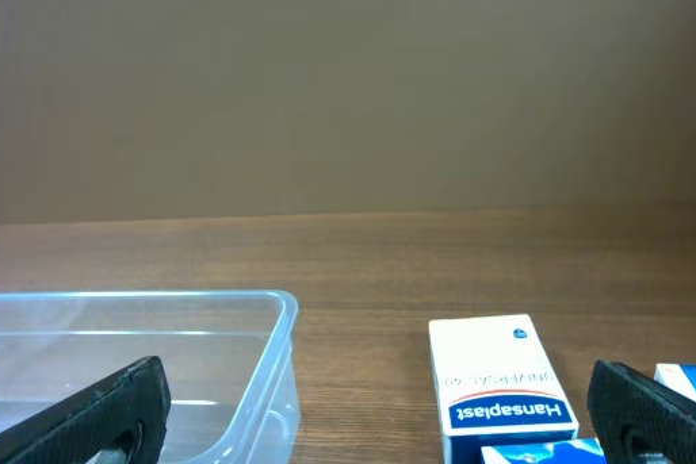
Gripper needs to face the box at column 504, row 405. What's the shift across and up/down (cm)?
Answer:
Right 7.1 cm, then down 14.8 cm.
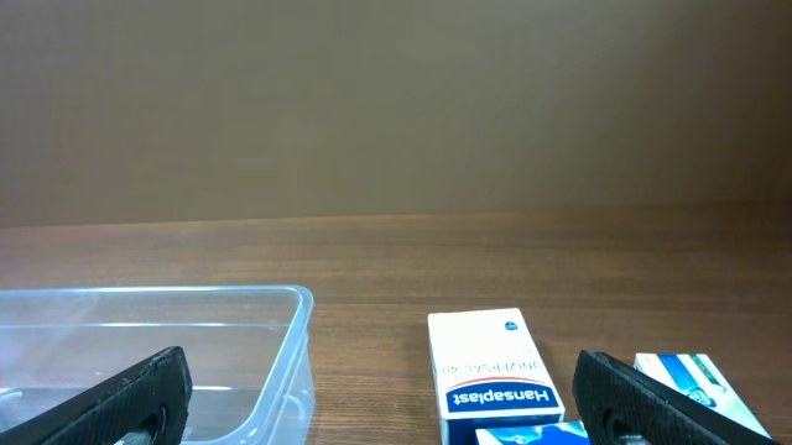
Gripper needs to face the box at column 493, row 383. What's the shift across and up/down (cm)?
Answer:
Right 7.0 cm, then down 14.8 cm.
